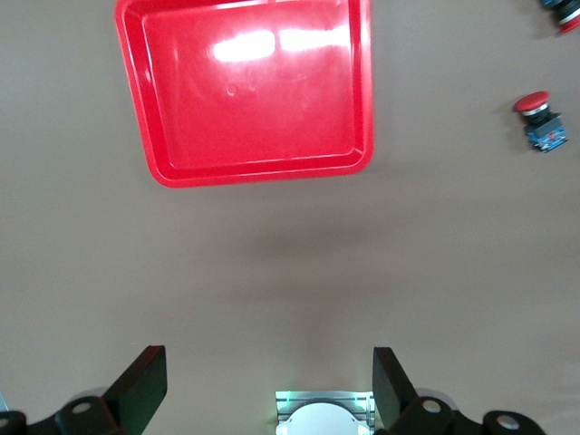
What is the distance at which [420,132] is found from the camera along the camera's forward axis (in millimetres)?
514

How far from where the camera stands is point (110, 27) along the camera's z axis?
0.485 metres

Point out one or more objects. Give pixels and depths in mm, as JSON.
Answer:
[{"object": "red tray", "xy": [245, 91], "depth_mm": 508}, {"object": "red button", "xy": [541, 123], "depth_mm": 483}]

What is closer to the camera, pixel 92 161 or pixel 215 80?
pixel 215 80

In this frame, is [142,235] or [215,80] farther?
[142,235]

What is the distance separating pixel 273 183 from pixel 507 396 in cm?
61.5

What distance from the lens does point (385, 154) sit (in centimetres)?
52.8

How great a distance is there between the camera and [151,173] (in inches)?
20.78

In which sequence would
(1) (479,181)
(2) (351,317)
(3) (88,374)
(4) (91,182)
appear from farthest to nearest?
1. (3) (88,374)
2. (2) (351,317)
3. (4) (91,182)
4. (1) (479,181)

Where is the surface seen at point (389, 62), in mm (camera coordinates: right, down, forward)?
(133, -220, 482)

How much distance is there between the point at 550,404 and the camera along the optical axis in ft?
2.238

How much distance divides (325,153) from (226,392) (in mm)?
526

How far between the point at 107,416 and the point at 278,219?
48.2 centimetres

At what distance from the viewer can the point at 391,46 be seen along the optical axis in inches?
18.69

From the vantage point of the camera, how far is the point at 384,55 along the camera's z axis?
1.572 ft

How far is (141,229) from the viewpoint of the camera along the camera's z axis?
0.597 meters

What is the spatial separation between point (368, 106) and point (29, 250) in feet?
2.070

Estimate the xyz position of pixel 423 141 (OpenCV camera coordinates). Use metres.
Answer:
(0.194, -0.118, 0.519)
